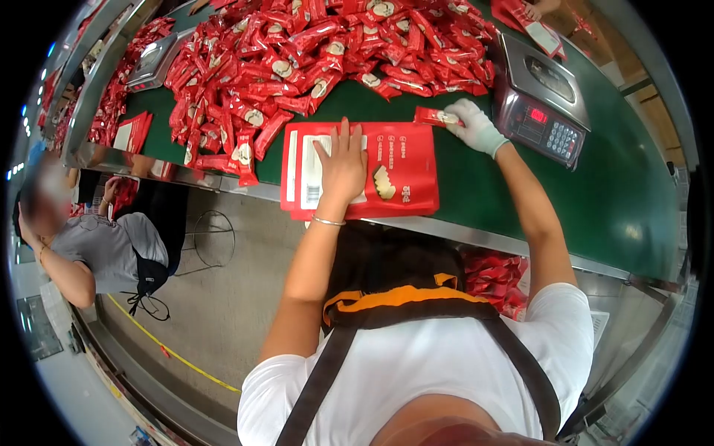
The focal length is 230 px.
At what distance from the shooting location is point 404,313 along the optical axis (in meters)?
0.264

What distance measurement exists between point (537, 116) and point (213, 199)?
62.95 inches

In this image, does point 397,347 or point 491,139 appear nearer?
point 397,347

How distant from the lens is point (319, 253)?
385 millimetres

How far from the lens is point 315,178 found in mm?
474

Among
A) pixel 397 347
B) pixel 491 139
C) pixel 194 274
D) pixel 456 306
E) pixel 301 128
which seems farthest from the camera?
pixel 194 274

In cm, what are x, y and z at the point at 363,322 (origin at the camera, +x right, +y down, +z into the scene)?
(1.0, 12.3, 26.3)

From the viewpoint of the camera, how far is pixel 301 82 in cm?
45.5

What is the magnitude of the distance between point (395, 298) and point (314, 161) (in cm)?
32.7

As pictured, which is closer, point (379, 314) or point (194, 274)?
point (379, 314)

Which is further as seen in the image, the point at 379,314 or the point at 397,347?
the point at 379,314

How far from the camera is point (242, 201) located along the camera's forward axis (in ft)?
3.921

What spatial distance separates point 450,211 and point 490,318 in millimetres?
311

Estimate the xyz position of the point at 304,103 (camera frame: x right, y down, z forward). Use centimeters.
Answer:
(-12.4, -28.9, 49.1)

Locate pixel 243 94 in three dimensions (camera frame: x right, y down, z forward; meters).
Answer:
(-0.273, -0.313, 0.442)

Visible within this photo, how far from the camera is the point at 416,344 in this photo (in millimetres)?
217

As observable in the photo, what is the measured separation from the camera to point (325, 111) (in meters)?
0.511

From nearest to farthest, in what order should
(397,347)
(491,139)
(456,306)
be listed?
(397,347) → (456,306) → (491,139)

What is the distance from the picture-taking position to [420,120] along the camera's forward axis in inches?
17.97

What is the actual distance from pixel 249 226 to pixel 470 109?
1.193m

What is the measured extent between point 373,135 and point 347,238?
26.7 cm

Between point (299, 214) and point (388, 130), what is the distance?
10.33 inches

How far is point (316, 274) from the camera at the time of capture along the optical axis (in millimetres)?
383
